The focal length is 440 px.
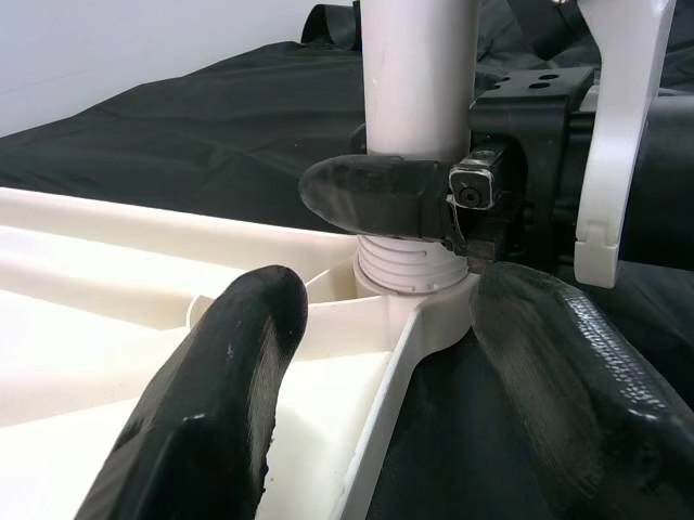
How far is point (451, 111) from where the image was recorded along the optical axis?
5.17 inches

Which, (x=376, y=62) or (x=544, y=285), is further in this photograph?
(x=376, y=62)

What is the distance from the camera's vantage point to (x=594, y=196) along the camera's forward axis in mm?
102

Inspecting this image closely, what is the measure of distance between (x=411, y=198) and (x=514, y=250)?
3.3 cm

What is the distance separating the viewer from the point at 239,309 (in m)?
0.07

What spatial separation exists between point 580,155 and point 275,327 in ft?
0.28

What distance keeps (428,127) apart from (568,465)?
98 millimetres

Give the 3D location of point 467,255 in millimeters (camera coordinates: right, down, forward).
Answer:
(34, -2, 130)

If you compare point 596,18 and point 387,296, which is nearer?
point 596,18

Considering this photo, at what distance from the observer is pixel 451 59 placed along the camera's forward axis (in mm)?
124

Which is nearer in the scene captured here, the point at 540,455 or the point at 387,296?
the point at 540,455

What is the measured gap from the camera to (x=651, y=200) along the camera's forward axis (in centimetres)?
10.2

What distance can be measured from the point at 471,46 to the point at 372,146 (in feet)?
0.14

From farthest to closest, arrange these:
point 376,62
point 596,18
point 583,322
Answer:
point 376,62
point 596,18
point 583,322

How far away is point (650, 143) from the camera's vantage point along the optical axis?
0.10m

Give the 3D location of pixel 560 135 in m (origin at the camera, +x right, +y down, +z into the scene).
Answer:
(0.051, -0.030, 0.107)

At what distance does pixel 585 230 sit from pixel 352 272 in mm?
94

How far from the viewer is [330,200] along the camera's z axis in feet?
0.50

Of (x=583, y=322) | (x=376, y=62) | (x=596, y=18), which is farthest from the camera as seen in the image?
(x=376, y=62)

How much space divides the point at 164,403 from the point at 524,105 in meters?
0.11

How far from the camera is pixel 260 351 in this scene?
6.8cm

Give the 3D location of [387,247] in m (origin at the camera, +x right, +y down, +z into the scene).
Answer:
(0.013, -0.004, 0.154)

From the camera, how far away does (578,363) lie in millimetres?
63
